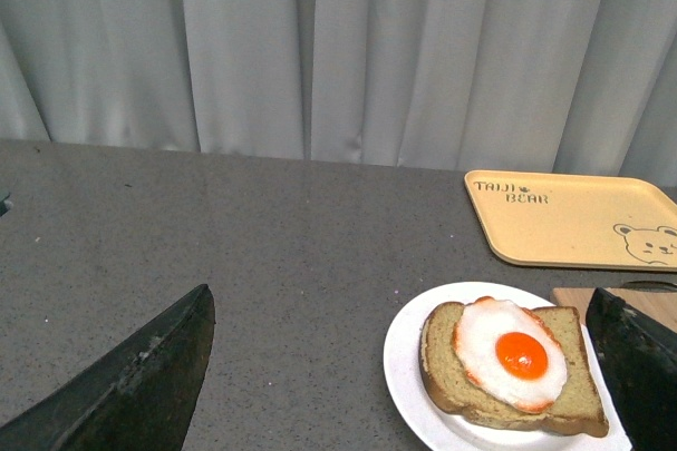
Still short of the plate at pixel x=419, y=402 after the jaws advance 30 cm straight ahead? (yes/no)
no
which direction should the robot hand go, and how much, to face the plate at pixel x=419, y=402 straight on
A rough figure will do.
right by 4 cm; down by 23 cm
